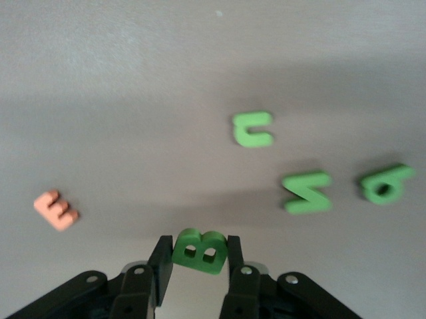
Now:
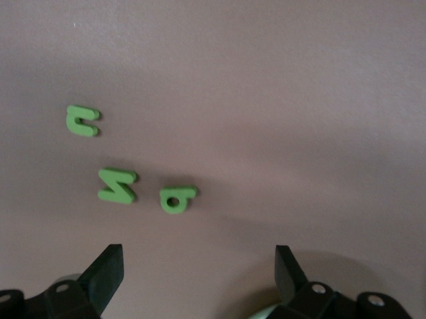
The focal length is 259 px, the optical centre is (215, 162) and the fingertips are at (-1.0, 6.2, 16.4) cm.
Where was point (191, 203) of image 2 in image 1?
[409, 184]
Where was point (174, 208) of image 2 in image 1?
[387, 196]
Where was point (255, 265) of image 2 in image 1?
out of view
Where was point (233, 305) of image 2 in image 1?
out of view
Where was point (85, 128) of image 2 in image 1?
[259, 136]
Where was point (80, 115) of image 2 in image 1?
[249, 123]
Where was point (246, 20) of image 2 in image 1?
out of view
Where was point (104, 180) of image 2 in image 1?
[292, 190]
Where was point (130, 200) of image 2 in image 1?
[329, 203]
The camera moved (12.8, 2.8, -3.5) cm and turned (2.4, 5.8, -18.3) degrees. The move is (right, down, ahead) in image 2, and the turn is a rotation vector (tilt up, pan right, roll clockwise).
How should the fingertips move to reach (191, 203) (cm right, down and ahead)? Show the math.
Match in image 1: (409, 184)
Lens distortion: small
With the camera's turn undone = (409, 184) rotated by (-2.4, -5.8, 18.3) degrees = (356, 246)
Disparity in x = 356 - 191 = 165 px
Pixels from centre = 356 - 215 = 141 px
Depth = (focal length · move right - pixels from centre · move ahead) / disparity = (259 · 12.8 - 141 · (-3.5)) / 165 = (3315.2 - (-493.5)) / 165 = 3808.7 / 165 = 23.1 cm
Right of the camera = (x - centre x) · depth / focal length = (191 - 215) · 23.1 / 259 = -2.1 cm
Down from the camera = (y - centre y) · depth / focal length = (203 - 162) · 23.1 / 259 = 3.7 cm
Offset = (right, down, depth) - fingertips = (-2.1, 3.7, 23.1) - (-1.0, 6.2, 16.4) = (-1.1, -2.5, 6.7) cm
Between the fingers? no
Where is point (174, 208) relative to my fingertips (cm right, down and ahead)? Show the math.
Match in image 1: (387, 196)
Lens distortion: small
With the camera's turn undone = (387, 196) rotated by (-2.4, -5.8, 18.3) degrees = (334, 251)
Disparity in x = 334 - 174 = 160 px
Pixels from centre = 334 - 215 = 119 px
Depth = (focal length · move right - pixels from centre · move ahead) / disparity = (259 · 12.8 - 119 · (-3.5)) / 160 = (3315.2 - (-416.5)) / 160 = 3731.7 / 160 = 23.3 cm
Right of the camera = (x - centre x) · depth / focal length = (174 - 215) · 23.3 / 259 = -3.7 cm
Down from the camera = (y - centre y) · depth / focal length = (208 - 162) · 23.3 / 259 = 4.1 cm
Offset = (right, down, depth) - fingertips = (-3.7, 4.1, 23.3) - (-1.0, 6.2, 16.4) = (-2.7, -2.1, 6.9) cm
Between the fingers? no
